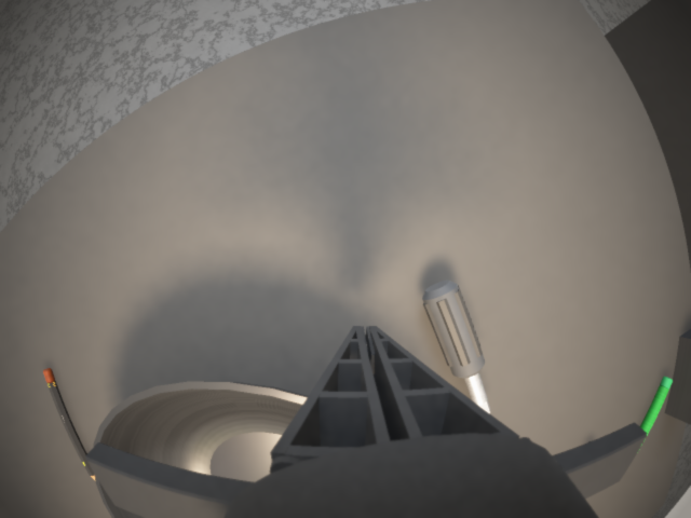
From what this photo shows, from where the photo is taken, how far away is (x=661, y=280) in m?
0.170

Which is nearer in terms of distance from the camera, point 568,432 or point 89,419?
point 89,419

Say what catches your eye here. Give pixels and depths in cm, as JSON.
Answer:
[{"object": "screwdriver", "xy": [457, 336], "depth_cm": 13.6}, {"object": "pencil", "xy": [67, 419], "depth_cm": 13.6}, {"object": "marker", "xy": [656, 404], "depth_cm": 16.3}]

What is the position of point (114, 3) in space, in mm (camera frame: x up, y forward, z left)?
(1325, 867, 1196)

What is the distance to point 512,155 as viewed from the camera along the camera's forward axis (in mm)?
159

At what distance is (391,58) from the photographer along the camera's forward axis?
0.154m

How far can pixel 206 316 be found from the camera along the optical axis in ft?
0.487

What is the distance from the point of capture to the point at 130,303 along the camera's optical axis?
0.145m

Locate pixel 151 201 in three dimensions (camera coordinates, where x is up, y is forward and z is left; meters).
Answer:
(0.032, 0.146, 0.108)

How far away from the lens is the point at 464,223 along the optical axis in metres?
0.157

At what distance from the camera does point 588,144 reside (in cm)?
16.3

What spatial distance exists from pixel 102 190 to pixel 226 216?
90mm

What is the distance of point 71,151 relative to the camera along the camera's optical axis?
0.874 m

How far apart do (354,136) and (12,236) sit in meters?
0.268

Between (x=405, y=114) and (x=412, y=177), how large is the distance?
0.120ft

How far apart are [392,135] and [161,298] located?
154 mm
